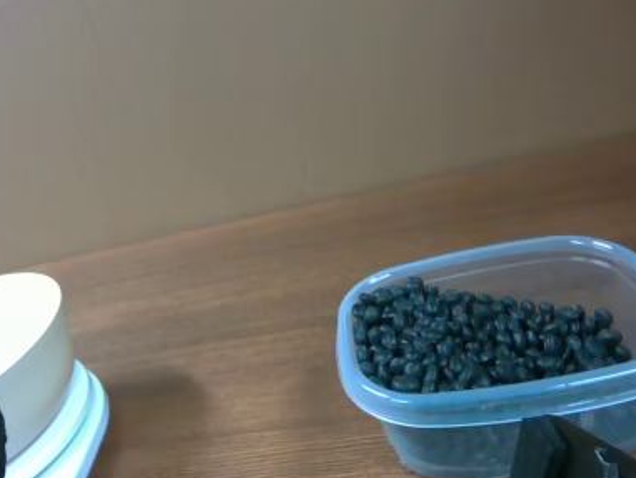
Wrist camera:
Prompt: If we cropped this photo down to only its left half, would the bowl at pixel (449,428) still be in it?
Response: no

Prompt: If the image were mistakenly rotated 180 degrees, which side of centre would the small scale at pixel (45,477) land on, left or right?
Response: right

